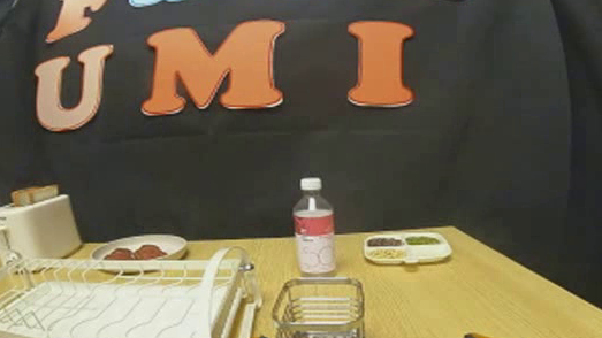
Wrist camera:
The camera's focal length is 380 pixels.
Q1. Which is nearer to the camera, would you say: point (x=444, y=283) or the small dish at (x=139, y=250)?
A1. point (x=444, y=283)

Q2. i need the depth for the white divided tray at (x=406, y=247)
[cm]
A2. 63.4 cm

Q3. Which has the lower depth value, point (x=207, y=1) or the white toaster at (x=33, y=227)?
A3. the white toaster at (x=33, y=227)

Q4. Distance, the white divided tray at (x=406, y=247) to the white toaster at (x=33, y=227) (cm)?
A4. 71.6 cm

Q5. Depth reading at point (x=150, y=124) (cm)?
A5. 86.8 cm

